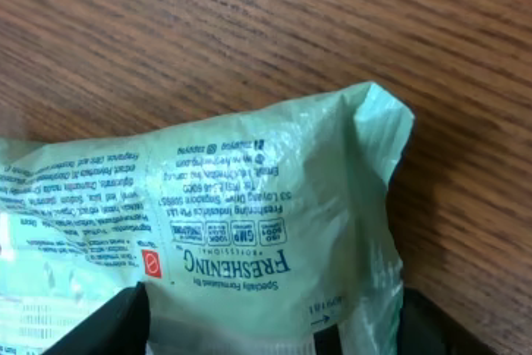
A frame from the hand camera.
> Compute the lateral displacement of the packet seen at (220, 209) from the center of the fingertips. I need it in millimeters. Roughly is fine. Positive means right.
-9
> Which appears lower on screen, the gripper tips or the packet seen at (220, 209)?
the gripper tips
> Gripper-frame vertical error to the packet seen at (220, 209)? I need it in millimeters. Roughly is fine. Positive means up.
27
